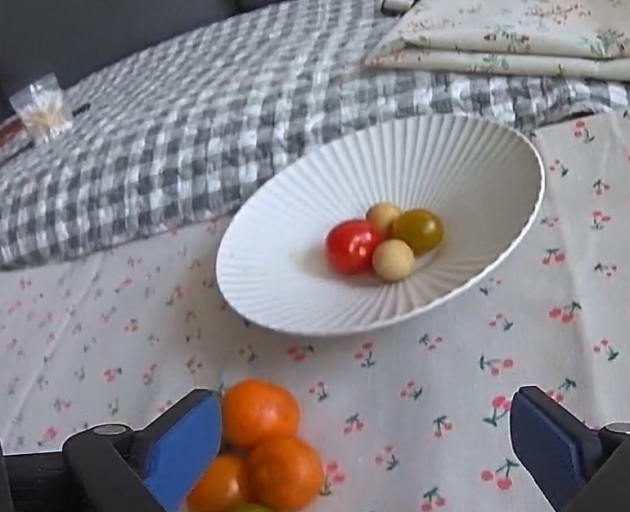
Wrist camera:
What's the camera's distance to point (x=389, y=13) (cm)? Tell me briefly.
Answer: Roughly 66.6 cm from the viewpoint.
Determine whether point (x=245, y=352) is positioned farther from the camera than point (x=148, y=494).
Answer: Yes
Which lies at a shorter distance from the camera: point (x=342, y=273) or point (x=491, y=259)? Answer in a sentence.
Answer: Point (x=491, y=259) is the nearer one.
